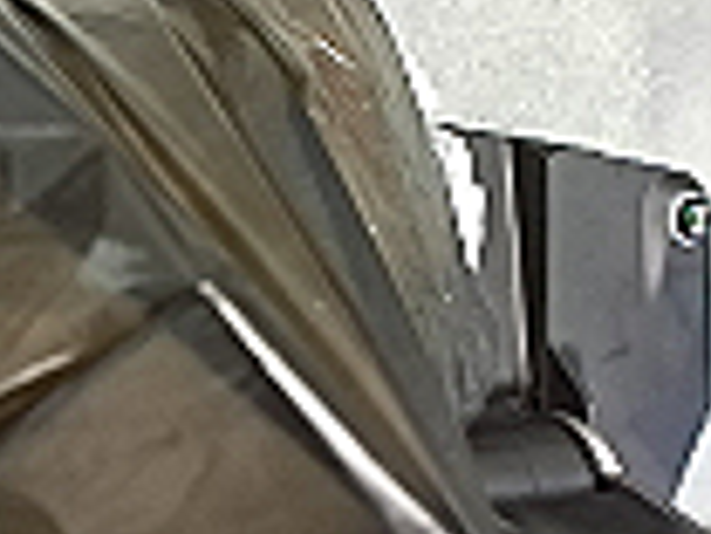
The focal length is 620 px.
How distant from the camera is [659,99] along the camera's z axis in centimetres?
104.2

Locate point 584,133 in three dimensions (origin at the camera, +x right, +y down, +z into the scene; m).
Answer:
(0.359, -0.211, 0.989)

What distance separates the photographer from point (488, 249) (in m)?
0.61

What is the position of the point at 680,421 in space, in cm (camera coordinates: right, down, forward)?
(33.7, 16.0, 66.6)

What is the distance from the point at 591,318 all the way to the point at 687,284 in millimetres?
136

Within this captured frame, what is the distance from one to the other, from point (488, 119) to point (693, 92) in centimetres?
41.6

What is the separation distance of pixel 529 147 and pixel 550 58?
1.312 feet

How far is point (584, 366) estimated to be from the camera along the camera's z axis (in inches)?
23.99

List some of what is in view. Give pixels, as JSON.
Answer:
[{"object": "trash bag", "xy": [105, 277]}]

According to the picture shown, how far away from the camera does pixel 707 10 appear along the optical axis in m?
1.06

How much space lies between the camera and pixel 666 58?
1.04 meters

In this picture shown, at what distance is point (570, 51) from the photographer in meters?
0.96

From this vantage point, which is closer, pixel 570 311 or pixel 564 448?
pixel 564 448

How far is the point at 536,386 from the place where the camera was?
23.78 inches

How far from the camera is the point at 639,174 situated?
647 mm

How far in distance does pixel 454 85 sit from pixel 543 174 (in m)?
0.33

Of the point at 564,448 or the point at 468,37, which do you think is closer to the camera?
the point at 564,448

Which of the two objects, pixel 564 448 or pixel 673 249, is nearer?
pixel 564 448
